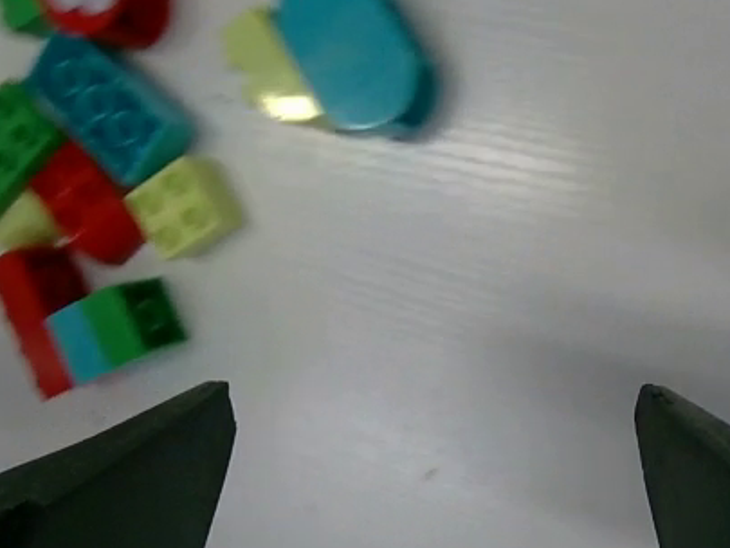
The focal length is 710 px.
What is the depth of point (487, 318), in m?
0.278
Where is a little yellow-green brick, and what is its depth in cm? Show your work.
Position in the image: (184, 208)
Edges: (144, 231), (225, 185)
Size in pixels = √((225 − 144)² + (231 − 185)²) = 93 px
Actual size ≈ 3.8 cm
Depth = focal length × actual size ÷ size in pixels = 710 × 3.8 ÷ 93 = 29.0 cm
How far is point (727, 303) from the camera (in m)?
0.256
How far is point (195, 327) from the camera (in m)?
0.310
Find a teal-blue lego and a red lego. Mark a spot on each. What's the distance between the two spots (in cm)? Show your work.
Teal-blue lego: pixel (105, 103), depth ≈ 28.2 cm
Red lego: pixel (80, 197), depth ≈ 29.1 cm
Gap in the image plane ≈ 3.9 cm
Depth gap = 29.1 − 28.2 = 0.9 cm
Distance = √(gap in the image plane² + depth gap²) = √(3.9² + 0.9²) = 4.0 cm
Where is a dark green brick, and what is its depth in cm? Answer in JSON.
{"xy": [8, 139], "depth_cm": 28.6}
